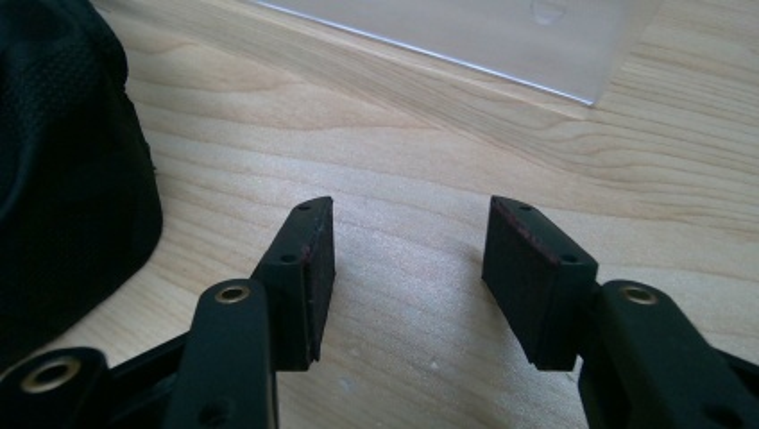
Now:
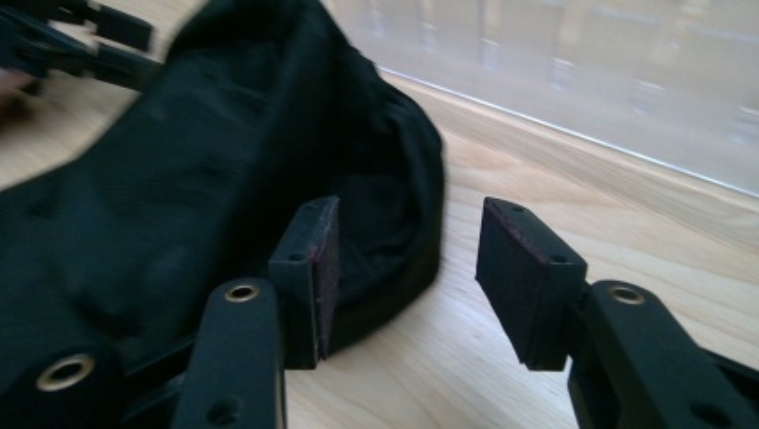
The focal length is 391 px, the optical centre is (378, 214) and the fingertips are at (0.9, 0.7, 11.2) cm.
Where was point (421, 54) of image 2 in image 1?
out of view
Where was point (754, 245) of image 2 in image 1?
[568, 160]
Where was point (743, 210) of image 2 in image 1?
[561, 117]
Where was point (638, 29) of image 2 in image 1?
out of view
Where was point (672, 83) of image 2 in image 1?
out of view
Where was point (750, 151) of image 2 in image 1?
[559, 36]
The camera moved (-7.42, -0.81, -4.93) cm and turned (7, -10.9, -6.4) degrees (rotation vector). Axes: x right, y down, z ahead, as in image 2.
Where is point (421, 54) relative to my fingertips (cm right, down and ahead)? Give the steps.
In image 1: out of view, so can't triangulate
Estimated depth ≈ 26.5 cm
Right of the camera = (x − centre x) × depth ÷ focal length = (421 − 378) × 26.5 ÷ 391 = 2.9 cm
Down from the camera = (y − centre y) × depth ÷ focal length = (54 − 214) × 26.5 ÷ 391 = -10.8 cm
From the fingertips = (right, down, depth) − fingertips = (2.9, -10.8, 26.5) − (0.9, 0.7, 11.2) = (2.0, -11.5, 15.3) cm
Between the fingers? no
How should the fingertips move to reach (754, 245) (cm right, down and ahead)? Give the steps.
In image 1: (568, 160)
Lens distortion: small
With the camera's turn undone = (568, 160) rotated by (-7, 10.9, 6.4) degrees = (672, 233)
Disparity in x = 672 − 754 = -82 px
Pixels from centre = 672 − 378 = 294 px
Depth = (focal length × move right − pixels from centre × move ahead) ÷ disparity = (391 × (-7.42) − 294 × (-4.93)) ÷ (-82) = (-2901.22 − (-1449.42)) ÷ (-82) = -1451.8 ÷ (-82) = 17.7 cm
Right of the camera ≈ 17.2 cm
Down from the camera ≈ 1.5 cm
From the fingertips = (right, down, depth) − fingertips = (17.2, 1.5, 17.7) − (0.9, 0.7, 11.2) = (16.3, 0.8, 6.5) cm
Between the fingers? no
